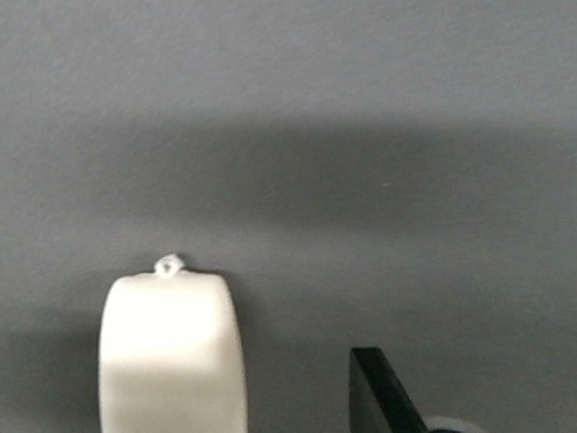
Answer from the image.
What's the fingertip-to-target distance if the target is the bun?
1.1 centimetres
